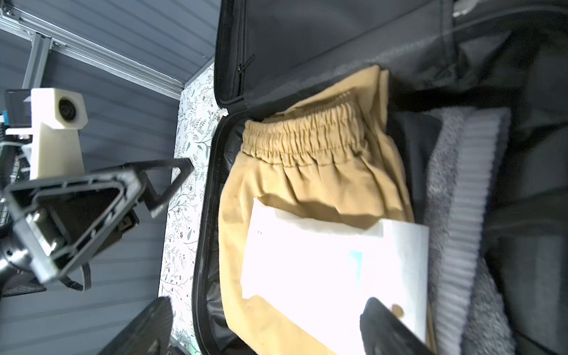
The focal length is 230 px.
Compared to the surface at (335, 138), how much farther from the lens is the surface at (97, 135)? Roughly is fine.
The range offset of the surface at (97, 135) beyond the surface at (335, 138) is 0.46 meters.

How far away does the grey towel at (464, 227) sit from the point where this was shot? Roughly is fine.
The grey towel at (464, 227) is at a depth of 0.16 meters.

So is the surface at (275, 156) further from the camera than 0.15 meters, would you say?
yes

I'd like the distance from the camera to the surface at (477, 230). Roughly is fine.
By my estimate, the surface at (477, 230) is 0.16 meters from the camera.

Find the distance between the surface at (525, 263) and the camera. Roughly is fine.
The distance between the lens and the surface at (525, 263) is 0.15 meters.

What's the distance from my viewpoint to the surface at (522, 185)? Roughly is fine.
The camera depth at the surface at (522, 185) is 0.16 meters.

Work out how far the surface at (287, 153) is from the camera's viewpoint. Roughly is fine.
The photo places the surface at (287, 153) at a depth of 0.24 meters.

